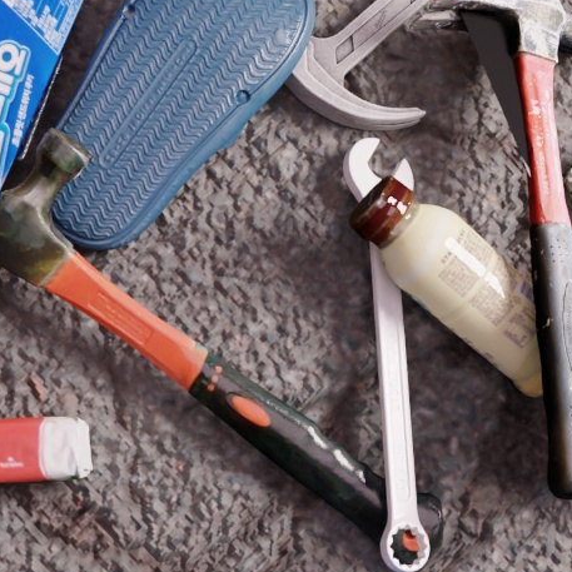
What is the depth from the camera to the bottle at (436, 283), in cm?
70.3
